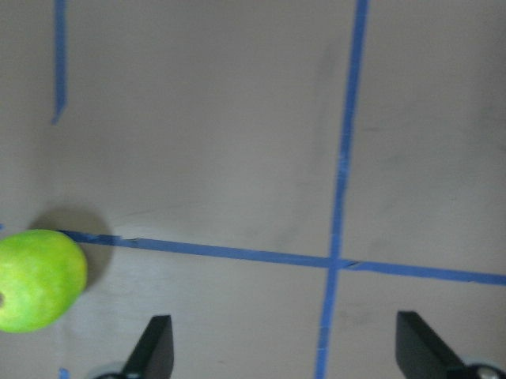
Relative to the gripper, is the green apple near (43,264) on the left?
yes
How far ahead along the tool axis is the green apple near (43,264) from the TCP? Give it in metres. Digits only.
0.119
